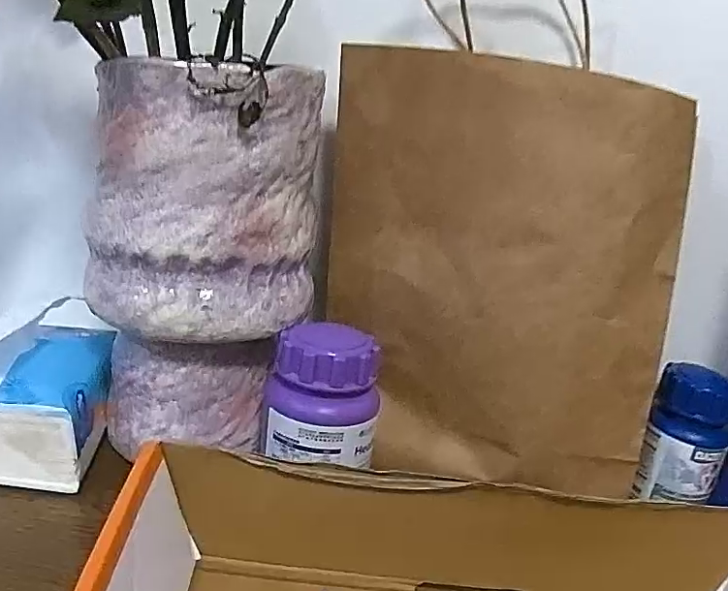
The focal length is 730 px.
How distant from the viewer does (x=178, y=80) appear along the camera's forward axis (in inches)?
12.87

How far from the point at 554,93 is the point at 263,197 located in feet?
0.53

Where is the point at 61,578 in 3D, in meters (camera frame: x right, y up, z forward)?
(-0.146, -0.132, 0.306)

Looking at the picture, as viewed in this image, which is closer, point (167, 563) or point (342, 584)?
point (167, 563)

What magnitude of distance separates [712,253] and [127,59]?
36.8cm

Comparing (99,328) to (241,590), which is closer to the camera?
(241,590)

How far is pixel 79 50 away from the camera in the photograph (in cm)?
45.8

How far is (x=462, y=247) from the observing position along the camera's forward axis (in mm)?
392

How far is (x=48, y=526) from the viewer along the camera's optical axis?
1.128ft

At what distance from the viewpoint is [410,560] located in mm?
332

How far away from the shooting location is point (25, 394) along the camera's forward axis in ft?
1.19

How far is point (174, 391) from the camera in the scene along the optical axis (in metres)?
0.39

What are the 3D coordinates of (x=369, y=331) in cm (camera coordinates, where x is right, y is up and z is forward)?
(0.3, -2.1, 42.4)

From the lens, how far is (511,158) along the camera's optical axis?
376mm

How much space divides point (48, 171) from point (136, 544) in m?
0.33

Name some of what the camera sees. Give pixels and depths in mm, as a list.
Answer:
- purple bottle (322,398): 367 mm
- tissue pack (12,418): 357 mm
- brown paper bag (507,263): 386 mm

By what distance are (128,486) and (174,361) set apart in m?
0.12

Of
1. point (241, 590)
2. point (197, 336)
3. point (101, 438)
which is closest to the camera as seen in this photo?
point (241, 590)
